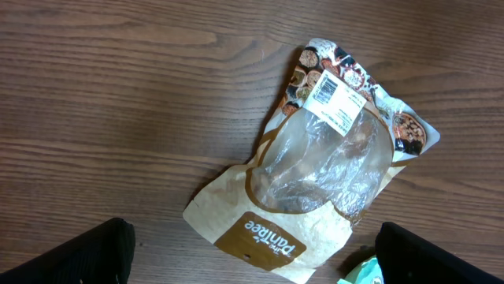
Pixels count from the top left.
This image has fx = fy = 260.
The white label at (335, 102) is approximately 4 cm in width.
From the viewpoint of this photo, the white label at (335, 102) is 22 cm away.
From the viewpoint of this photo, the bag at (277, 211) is 22 cm away.
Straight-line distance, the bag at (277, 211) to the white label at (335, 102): 11 cm.
